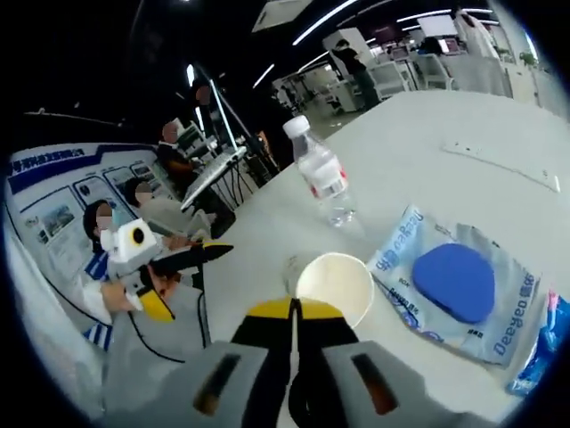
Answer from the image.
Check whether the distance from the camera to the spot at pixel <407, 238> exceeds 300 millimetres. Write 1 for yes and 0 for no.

0

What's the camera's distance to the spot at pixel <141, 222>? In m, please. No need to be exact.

0.21

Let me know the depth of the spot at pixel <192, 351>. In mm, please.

238

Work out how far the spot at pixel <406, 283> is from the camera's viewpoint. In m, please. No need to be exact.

0.17

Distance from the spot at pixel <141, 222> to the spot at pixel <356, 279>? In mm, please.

285

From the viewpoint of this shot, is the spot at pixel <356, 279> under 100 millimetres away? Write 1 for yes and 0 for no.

0

